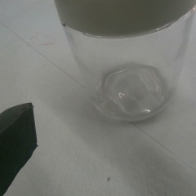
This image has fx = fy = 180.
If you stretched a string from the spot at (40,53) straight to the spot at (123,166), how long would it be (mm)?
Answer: 191 millimetres
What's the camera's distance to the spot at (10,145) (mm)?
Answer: 71 millimetres
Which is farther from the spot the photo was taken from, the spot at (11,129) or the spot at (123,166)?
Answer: the spot at (123,166)
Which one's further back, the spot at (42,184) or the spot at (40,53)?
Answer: the spot at (40,53)
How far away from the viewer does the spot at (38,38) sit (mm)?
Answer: 278 millimetres
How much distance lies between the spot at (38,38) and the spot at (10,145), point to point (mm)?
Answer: 242 millimetres
